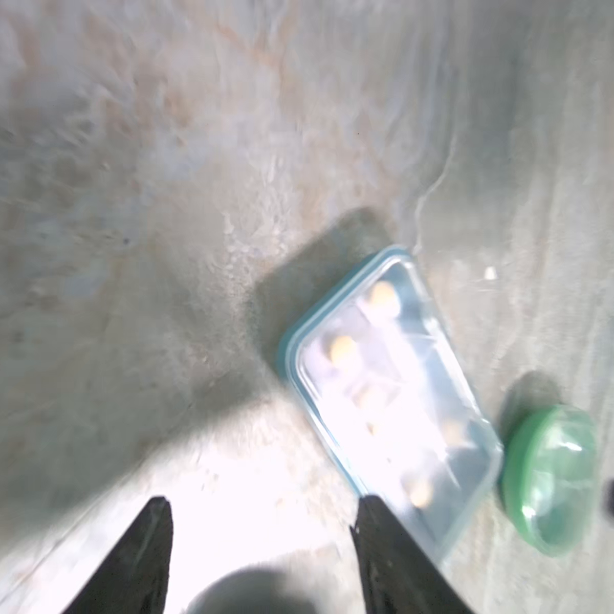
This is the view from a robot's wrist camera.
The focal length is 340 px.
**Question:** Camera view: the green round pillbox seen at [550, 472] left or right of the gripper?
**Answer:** Going by the photo, right.

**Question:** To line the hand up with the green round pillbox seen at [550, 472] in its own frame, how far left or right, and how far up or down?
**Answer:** Shift 16 centimetres right and 7 centimetres down.

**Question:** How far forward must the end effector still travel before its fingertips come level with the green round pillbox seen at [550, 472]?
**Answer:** It's 7 centimetres.

